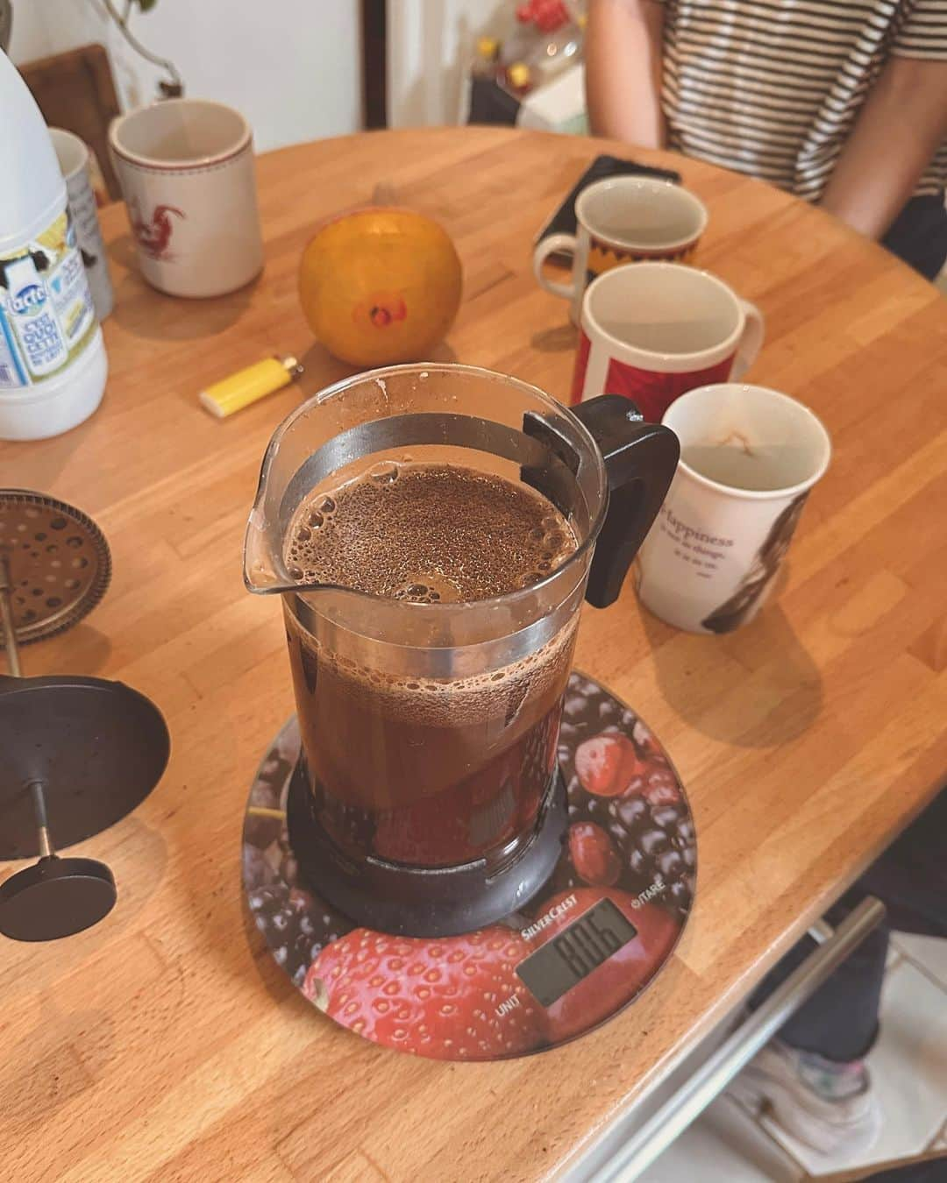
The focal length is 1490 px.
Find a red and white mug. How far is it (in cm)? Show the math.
Position in the image: (662, 336)
Edges: (577, 352), (761, 317)
Size in pixels = √((761 − 577)² + (352 − 317)²) = 187 px
True size ≈ 9.3 cm
Depth = focal length × true size / size in pixels = 1490 × 9.3 / 187 = 74.1 cm
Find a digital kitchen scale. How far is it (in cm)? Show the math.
Position in the image: (534, 943)
Edges: (281, 964), (694, 854)
Size in pixels = √((694 − 281)² + (964 − 854)²) = 427 px
True size ≈ 16.7 cm
Depth = focal length × true size / size in pixels = 1490 × 16.7 / 427 = 58.3 cm
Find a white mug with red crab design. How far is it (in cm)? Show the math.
Position in the image: (189, 195)
Edges: (166, 101), (216, 294)
Size in pixels = √((216 − 166)² + (294 − 101)²) = 199 px
True size ≈ 10.9 cm
Depth = focal length × true size / size in pixels = 1490 × 10.9 / 199 = 81.6 cm
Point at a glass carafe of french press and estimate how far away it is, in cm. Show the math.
Position in the image: (443, 672)
Edges: (395, 928), (486, 374)
Size in pixels = √((486 − 395)² + (928 − 374)²) = 561 px
True size ≈ 20.5 cm
Depth = focal length × true size / size in pixels = 1490 × 20.5 / 561 = 54.4 cm
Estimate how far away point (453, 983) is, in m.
0.57
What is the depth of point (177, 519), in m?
0.73
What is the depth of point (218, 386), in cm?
78.0
